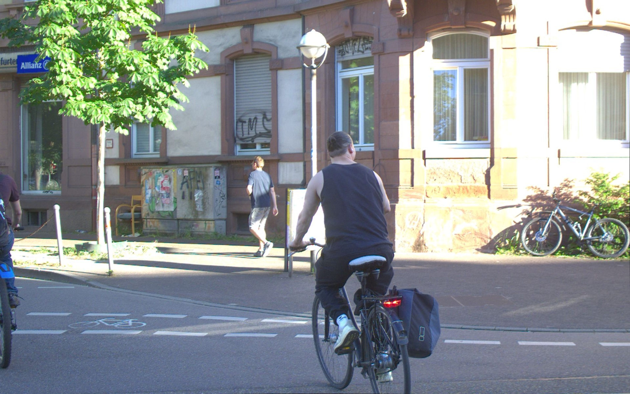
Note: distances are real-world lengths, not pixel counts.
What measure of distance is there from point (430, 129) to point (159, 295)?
239 inches

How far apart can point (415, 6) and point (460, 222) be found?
3.66 metres

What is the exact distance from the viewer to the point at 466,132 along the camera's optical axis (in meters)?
19.3

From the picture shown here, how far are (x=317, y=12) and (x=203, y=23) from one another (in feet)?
11.8

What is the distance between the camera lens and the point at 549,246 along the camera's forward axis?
60.6 ft

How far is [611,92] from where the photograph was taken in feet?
64.4

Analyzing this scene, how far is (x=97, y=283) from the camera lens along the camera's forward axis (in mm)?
16466

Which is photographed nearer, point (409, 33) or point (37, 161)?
point (409, 33)

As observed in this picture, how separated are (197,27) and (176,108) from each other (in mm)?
4056

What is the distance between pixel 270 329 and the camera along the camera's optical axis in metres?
12.1

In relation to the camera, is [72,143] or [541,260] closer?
[541,260]

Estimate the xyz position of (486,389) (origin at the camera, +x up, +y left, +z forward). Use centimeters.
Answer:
(-143, -127, 822)

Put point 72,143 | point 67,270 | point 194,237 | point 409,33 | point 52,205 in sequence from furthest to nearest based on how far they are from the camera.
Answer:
point 72,143 → point 52,205 → point 194,237 → point 409,33 → point 67,270

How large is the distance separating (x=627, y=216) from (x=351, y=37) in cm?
603

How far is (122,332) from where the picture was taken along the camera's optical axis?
1139 centimetres

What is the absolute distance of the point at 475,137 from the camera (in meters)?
19.3

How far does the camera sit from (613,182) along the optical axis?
18385 mm

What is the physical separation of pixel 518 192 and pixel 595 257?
5.50ft

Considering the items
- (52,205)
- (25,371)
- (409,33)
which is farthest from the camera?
(52,205)

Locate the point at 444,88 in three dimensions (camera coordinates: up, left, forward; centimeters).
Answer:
(181, -230, 1961)

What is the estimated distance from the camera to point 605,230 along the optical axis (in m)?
18.1

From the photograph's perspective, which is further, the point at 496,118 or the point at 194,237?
the point at 194,237

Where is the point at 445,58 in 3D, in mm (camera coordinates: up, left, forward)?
(2319, -2305, 19590)
